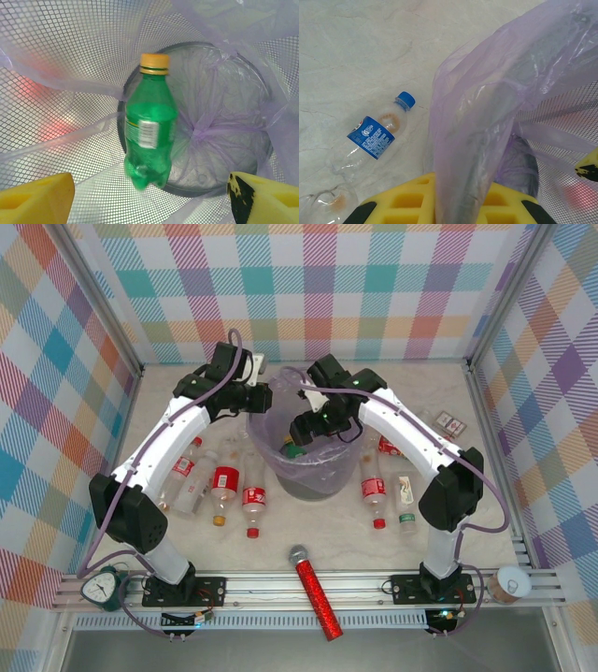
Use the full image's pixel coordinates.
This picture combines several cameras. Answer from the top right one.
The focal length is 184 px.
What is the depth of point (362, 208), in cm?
5.9
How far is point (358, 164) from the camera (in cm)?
29.6
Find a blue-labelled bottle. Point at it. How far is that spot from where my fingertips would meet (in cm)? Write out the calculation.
Where the fingertips would meet: at (447, 182), depth: about 9.3 cm
Blue-labelled bottle: at (376, 137), depth: about 26.0 cm
Ahead = object depth - fingertip depth = 26.0 - 9.3 = 16.7 cm
Right of the fingertips: about -10.0 cm
Down from the fingertips: about 0.1 cm
Straight-line distance = sqrt(ahead^2 + right^2 + down^2) = sqrt(16.7^2 + (-10.0)^2 + 0.1^2) = 19.5 cm
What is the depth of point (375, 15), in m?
0.365
